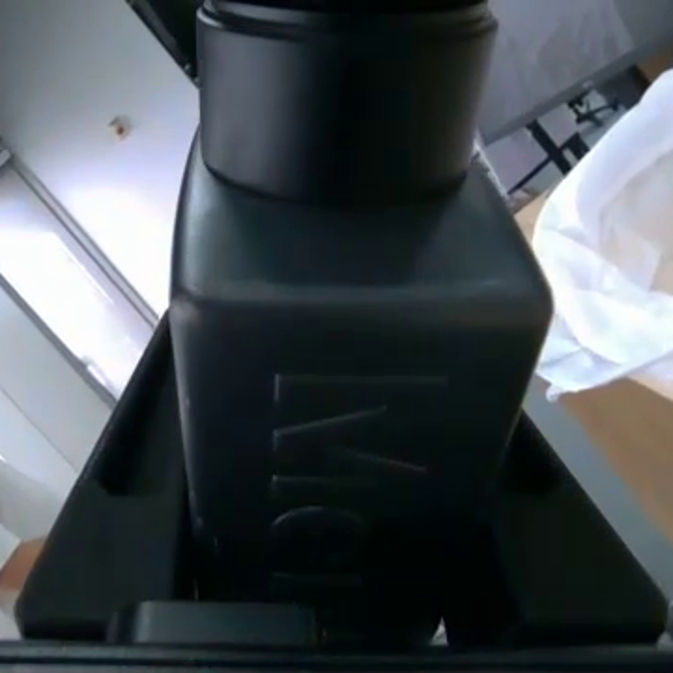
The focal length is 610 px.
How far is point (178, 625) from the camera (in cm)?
6.0
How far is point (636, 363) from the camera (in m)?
0.346
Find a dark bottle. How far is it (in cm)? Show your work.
Position in the image: (361, 311)
Edge pixels: (172, 304), (550, 301)
Size in pixels = √((550 - 172)² + (304 - 301)²) = 378 px
True size ≈ 3.6 cm
Distance from the camera = focal length × true size / size in pixels = 610 × 3.6 / 378 = 5.8 cm
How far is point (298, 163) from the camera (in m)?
0.063
